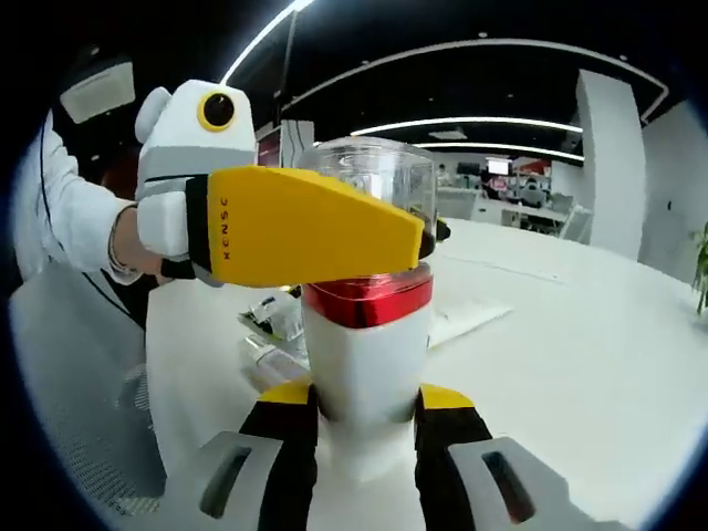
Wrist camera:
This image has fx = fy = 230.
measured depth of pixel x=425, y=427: 6.9 centimeters
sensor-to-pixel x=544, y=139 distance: 362.9 centimeters
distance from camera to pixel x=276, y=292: 36.7 centimeters
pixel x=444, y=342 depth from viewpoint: 23.4 centimeters
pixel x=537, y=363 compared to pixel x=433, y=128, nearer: pixel x=537, y=363
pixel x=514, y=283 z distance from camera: 35.9 centimeters
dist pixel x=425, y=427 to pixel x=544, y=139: 637.2 centimeters
